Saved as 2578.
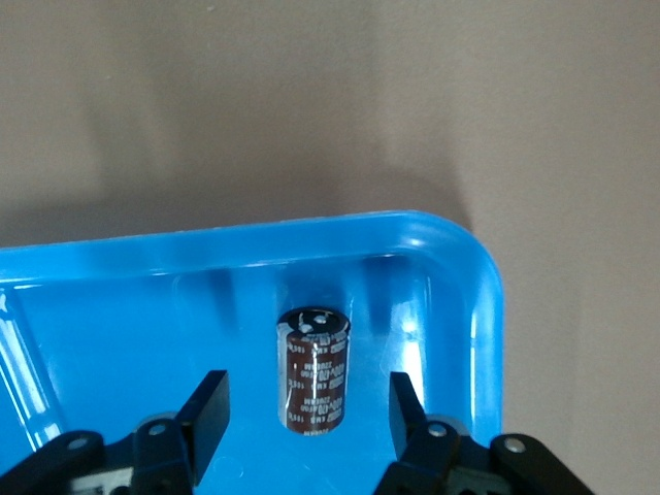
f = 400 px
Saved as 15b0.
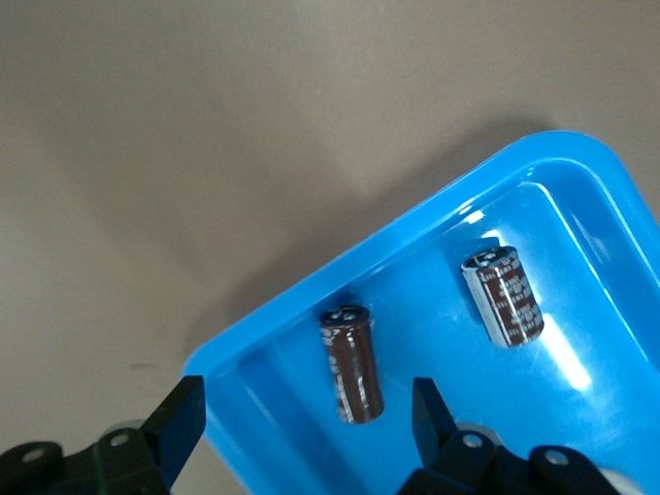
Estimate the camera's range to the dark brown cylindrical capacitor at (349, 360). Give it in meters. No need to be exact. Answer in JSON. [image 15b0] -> {"estimate_m": 0.22}
